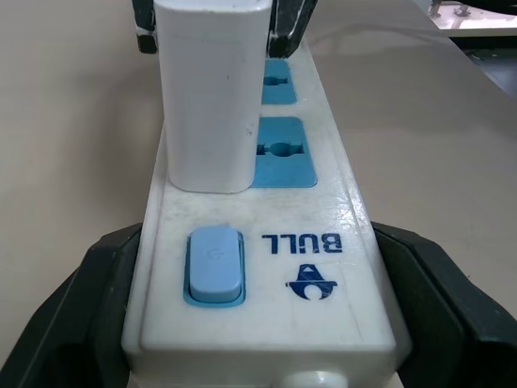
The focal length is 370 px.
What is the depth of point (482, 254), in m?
0.123
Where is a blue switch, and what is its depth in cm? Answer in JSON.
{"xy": [214, 283], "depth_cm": 7.6}
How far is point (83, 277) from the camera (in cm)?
7.4
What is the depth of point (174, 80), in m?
0.076
